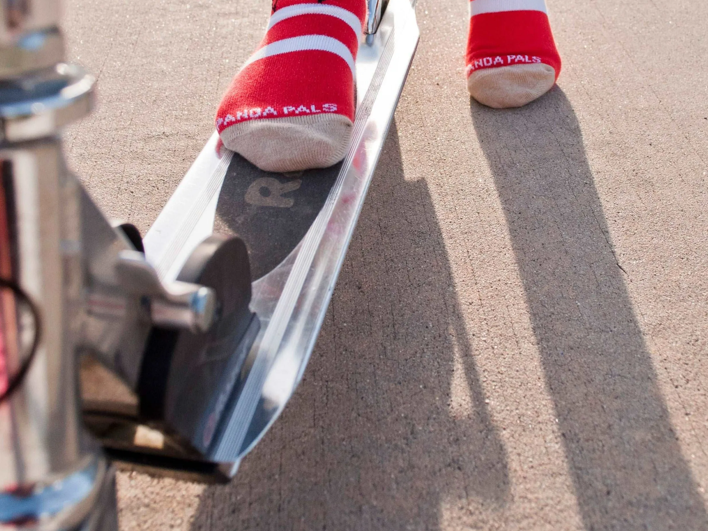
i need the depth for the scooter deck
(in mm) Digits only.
796
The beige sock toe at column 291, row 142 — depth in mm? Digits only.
841
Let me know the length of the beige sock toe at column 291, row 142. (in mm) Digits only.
88
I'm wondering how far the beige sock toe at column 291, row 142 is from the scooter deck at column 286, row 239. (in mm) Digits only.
78
